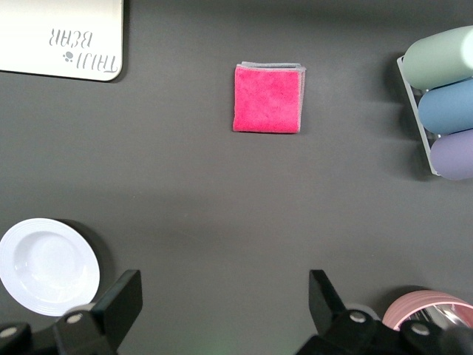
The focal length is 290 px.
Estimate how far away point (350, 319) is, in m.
0.102
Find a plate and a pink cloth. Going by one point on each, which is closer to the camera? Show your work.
Plate: pixel (49, 273), depth ≈ 61.8 cm
Pink cloth: pixel (268, 92), depth ≈ 50.3 cm
Depths: 50.3 < 61.8
Closer: pink cloth
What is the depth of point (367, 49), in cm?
49.4
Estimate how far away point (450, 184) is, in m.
0.527
